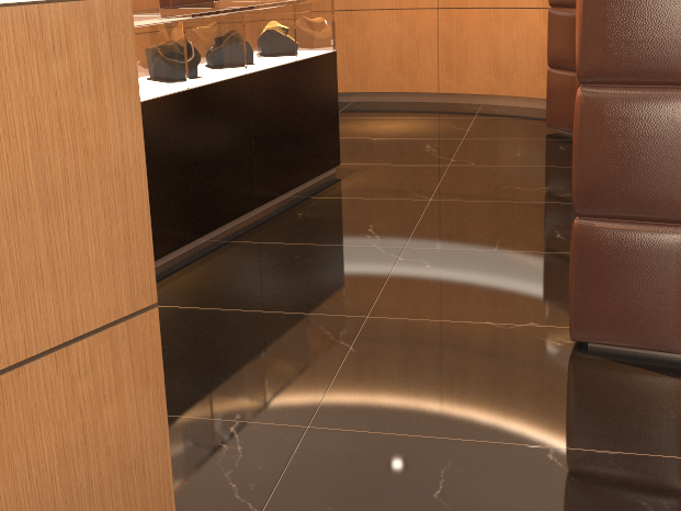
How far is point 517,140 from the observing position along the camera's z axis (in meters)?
7.69

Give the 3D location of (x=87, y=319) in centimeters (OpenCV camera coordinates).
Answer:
(-40, 10, 152)

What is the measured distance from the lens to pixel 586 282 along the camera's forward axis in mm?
3635

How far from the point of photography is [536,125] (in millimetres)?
8307

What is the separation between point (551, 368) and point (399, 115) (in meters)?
5.73

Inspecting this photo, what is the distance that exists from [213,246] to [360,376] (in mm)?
1868

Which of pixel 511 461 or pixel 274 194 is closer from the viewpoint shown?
pixel 511 461

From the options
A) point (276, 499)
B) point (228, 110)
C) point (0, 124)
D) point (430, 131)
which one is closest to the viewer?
point (0, 124)

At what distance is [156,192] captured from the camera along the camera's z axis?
4756mm

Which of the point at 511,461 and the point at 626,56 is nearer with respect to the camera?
the point at 511,461

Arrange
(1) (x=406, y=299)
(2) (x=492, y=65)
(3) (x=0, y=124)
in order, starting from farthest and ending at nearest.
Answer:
1. (2) (x=492, y=65)
2. (1) (x=406, y=299)
3. (3) (x=0, y=124)

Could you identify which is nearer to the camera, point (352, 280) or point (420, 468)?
point (420, 468)

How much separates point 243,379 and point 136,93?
7.10 ft

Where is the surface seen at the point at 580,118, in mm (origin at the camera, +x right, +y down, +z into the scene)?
(857, -488, 3470)

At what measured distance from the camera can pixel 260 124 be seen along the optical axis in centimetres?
568

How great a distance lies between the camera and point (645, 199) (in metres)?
3.46

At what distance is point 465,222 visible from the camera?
550 centimetres

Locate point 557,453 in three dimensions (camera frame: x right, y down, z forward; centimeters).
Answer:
(66, 60, 301)

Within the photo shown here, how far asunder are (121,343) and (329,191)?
15.6 ft

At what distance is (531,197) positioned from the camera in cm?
596

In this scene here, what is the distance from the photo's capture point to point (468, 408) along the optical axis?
10.9 feet

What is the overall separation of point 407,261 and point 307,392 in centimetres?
152

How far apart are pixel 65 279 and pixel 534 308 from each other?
2.98 m
